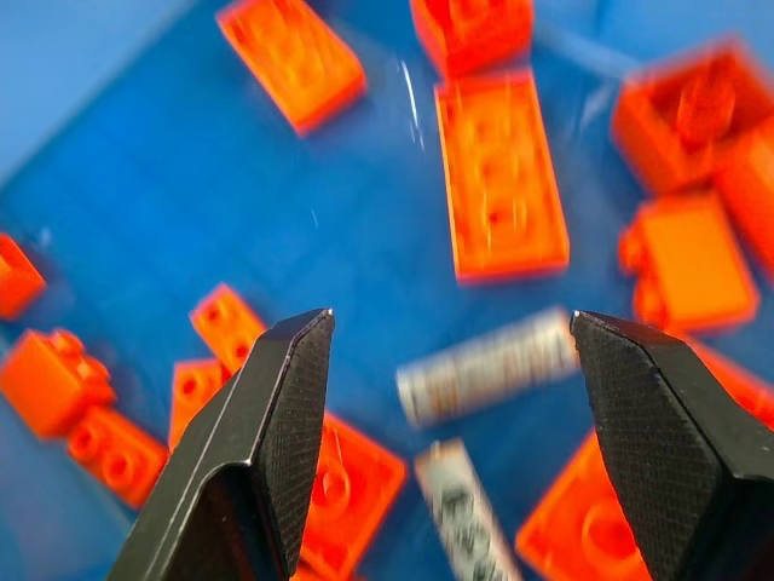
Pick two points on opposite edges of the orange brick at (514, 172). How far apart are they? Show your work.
Physical span ≈ 3.2 cm
Endpoints: (446, 182), (552, 168)
Span in the image = √((552 - 446)² + (182 - 168)²) = 107 px
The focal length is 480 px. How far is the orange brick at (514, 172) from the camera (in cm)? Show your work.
Depth = focal length × physical span / span in the image = 480 × 3.2 / 107 = 14.4 cm
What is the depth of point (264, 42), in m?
0.186
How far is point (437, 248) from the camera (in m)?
0.151
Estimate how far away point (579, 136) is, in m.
0.153
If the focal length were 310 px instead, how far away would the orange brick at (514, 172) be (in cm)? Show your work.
Depth = focal length × physical span / span in the image = 310 × 3.2 / 107 = 9.3 cm
